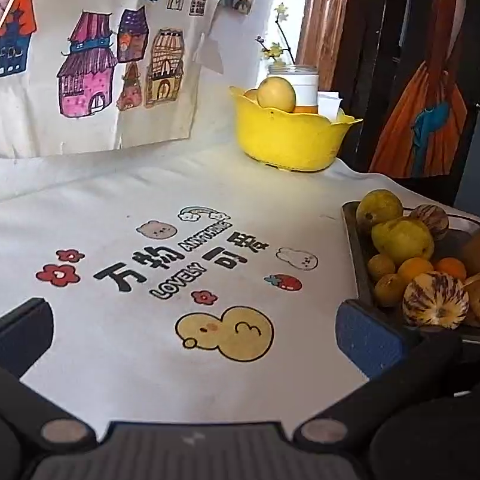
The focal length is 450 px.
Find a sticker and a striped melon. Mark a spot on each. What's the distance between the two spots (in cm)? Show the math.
Sticker: at (241, 332), depth ≈ 28.1 cm
Striped melon: at (434, 299), depth ≈ 28.4 cm
Offset in the image plane ≈ 14.5 cm
Depth offset = 28.4 - 28.1 = 0.3 cm
Straight-line distance = √(offset in the image plane² + depth offset²) = √(14.5² + 0.3²) = 14.5 cm
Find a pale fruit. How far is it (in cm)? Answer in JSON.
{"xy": [274, 92], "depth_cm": 60.2}
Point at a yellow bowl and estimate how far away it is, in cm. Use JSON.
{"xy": [287, 140], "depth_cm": 63.5}
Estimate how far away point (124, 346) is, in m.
0.247
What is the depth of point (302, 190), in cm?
60.0
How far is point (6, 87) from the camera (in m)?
0.364
